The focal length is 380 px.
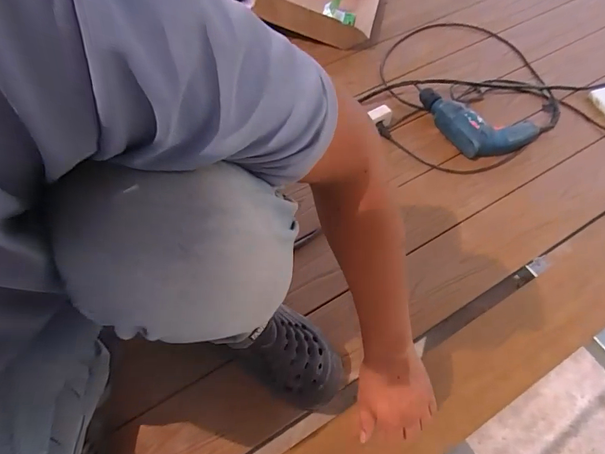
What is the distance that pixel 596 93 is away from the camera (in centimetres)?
91.6

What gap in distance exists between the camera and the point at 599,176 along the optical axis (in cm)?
79.4

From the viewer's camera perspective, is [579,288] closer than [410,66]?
Yes

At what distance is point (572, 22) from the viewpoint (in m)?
1.081

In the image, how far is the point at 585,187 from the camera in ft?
2.542

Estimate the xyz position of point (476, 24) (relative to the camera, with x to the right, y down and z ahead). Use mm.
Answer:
(492, -559, 1083)

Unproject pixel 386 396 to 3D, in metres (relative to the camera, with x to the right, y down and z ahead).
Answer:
(0.102, 0.204, 0.437)

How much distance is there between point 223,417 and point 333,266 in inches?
12.45

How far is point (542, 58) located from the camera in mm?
1013

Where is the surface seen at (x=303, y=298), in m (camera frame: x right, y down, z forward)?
(0.006, 0.136, 0.707)

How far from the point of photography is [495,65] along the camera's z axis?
999 millimetres

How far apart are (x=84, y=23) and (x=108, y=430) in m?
0.637

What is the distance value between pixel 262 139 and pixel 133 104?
6.7 centimetres

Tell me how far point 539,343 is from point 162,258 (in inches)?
26.02

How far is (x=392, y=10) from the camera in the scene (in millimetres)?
1148

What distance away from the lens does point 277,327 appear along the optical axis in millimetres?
582

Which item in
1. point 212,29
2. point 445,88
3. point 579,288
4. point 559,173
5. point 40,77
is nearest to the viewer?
point 40,77

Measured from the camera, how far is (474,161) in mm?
839

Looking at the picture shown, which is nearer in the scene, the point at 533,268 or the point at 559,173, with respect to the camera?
the point at 533,268

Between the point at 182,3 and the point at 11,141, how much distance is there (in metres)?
0.085

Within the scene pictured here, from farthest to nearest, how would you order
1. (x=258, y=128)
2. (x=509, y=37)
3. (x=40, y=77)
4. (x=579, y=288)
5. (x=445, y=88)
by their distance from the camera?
(x=509, y=37) > (x=445, y=88) > (x=579, y=288) > (x=258, y=128) > (x=40, y=77)

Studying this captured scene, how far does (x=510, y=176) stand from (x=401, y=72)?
0.408 meters
